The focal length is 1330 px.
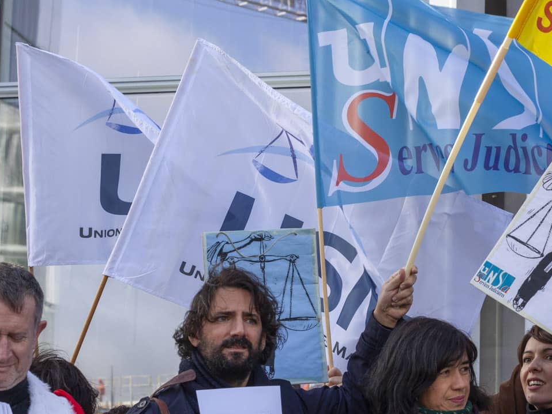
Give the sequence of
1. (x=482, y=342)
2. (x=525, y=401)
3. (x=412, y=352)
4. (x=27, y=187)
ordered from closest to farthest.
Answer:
(x=412, y=352) < (x=525, y=401) < (x=27, y=187) < (x=482, y=342)

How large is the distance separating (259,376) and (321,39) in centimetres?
190

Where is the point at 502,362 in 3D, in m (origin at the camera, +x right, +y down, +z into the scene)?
(1.44, 0.99, 8.37)

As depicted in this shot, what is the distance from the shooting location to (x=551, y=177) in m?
5.05

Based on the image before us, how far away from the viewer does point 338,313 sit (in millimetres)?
6017

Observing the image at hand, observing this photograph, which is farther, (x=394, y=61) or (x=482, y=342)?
(x=482, y=342)

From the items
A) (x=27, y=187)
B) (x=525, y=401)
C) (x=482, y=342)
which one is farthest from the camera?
(x=482, y=342)

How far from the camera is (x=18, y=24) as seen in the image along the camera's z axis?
9189mm

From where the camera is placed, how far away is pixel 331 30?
585 cm

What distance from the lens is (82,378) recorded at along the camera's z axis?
5.10 metres

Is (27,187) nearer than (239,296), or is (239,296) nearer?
(239,296)

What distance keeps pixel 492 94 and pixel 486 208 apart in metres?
0.55

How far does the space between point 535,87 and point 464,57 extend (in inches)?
13.9

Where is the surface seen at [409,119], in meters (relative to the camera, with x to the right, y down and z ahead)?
(0.59, -0.39, 5.83)

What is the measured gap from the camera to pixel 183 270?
5.93 metres

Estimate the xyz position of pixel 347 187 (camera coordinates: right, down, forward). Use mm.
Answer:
(305, -85, 5662)

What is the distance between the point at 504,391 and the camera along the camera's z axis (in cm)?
556

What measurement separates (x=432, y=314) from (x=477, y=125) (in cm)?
87

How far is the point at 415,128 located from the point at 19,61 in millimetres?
2023

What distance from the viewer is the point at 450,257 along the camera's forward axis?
598cm

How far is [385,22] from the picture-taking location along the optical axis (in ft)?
19.2

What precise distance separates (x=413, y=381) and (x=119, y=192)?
9.07 feet
